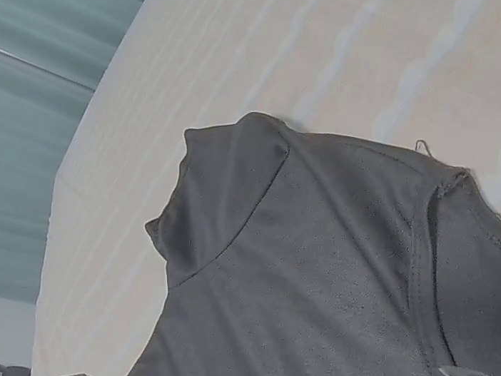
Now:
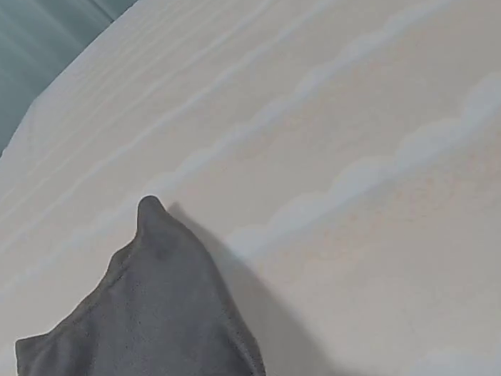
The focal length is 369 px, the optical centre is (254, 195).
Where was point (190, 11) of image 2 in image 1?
[161, 49]
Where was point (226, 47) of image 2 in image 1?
[195, 57]
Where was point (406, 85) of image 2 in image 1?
[274, 31]
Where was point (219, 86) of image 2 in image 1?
[200, 77]
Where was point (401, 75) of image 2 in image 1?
[272, 28]
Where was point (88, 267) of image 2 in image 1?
[167, 193]
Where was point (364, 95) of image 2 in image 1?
[261, 44]
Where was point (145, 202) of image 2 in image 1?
[186, 135]
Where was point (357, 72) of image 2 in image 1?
[256, 36]
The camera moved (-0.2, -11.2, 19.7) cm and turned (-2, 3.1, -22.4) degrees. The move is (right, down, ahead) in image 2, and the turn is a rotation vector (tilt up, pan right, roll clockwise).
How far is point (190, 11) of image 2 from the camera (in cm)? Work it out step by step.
In image 1: (161, 49)
Lens distortion: too large to triangulate
Depth ≈ 48.4 cm
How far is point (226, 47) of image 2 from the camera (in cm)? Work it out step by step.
In image 1: (195, 57)
Lens distortion: too large to triangulate
Depth ≈ 30.8 cm
